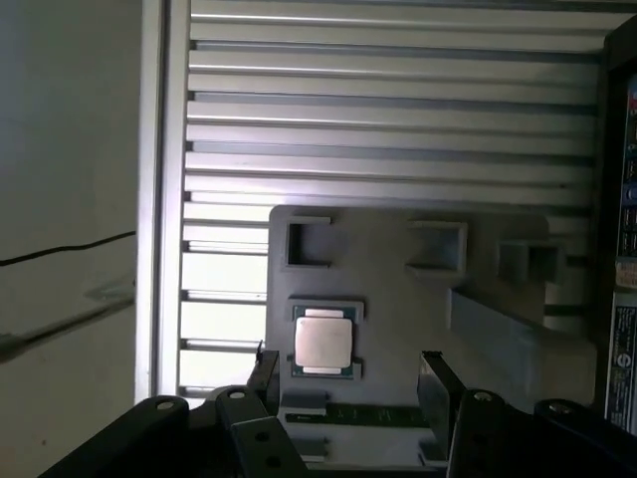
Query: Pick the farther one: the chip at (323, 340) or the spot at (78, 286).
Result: the spot at (78, 286)
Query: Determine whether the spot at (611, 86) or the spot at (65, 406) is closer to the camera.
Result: the spot at (611, 86)
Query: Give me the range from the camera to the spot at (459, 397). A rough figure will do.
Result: approx. 4 inches
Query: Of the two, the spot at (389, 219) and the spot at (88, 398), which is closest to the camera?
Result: the spot at (389, 219)
